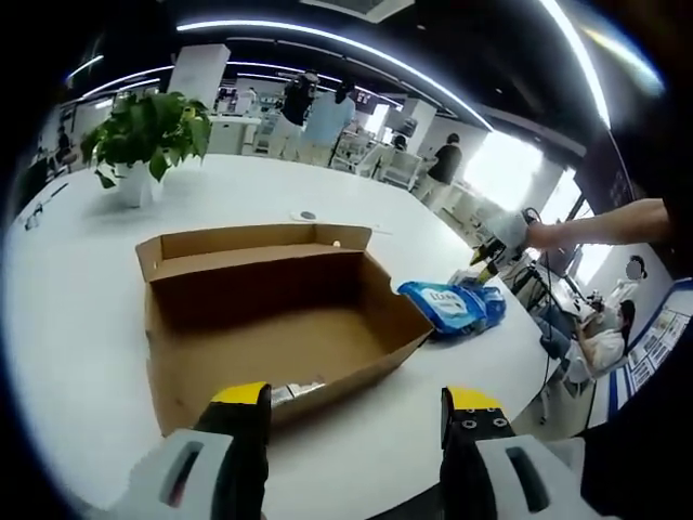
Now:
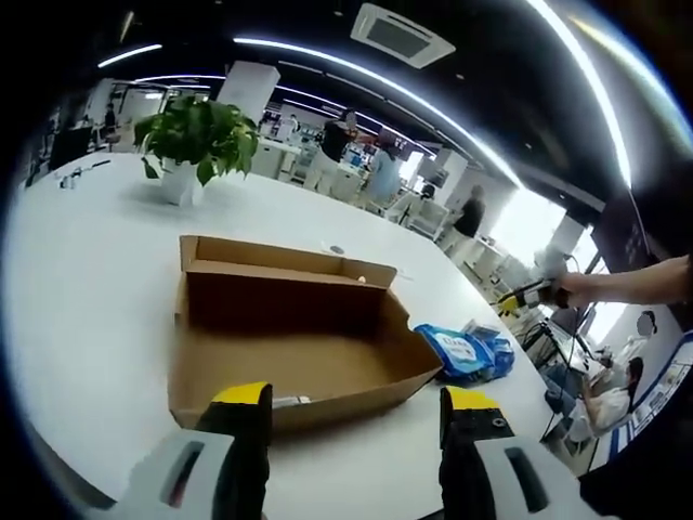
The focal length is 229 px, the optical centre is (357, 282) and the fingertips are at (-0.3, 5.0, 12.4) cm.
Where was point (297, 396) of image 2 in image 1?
[287, 385]
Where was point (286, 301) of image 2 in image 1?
[259, 285]
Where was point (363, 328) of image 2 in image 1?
[345, 296]
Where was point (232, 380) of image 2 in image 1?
[219, 380]
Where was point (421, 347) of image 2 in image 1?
[408, 310]
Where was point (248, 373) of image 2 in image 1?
[232, 368]
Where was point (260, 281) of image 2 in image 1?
[230, 270]
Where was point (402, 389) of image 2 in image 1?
[395, 357]
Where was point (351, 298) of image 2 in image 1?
[327, 267]
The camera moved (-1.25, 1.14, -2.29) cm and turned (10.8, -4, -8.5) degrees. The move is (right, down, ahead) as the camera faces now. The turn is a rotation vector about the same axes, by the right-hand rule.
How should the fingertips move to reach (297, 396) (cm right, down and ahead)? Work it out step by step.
Same point in image 1: (287, 385)
Lens distortion: too large to triangulate
Depth by eye ~ 23.5 cm
Right of the camera ~ -6.9 cm
Down from the camera ~ 13.3 cm
From the fingertips = (right, down, depth) - fingertips = (-6.9, 13.3, 23.5) - (-0.3, 5.0, 12.4) = (-6.6, 8.3, 11.1) cm
If I closed now, would that point be between the fingertips? no
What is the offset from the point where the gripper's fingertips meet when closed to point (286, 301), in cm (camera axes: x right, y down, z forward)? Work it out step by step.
Same point in image 1: (259, 285)
Lens distortion: too large to triangulate
Depth by eye ~ 28.3 cm
Right of the camera ~ -9.1 cm
Down from the camera ~ 2.5 cm
From the fingertips = (right, down, depth) - fingertips = (-9.1, 2.5, 28.3) - (-0.3, 5.0, 12.4) = (-8.8, -2.5, 15.9) cm
If I closed now, would that point be between the fingertips? no
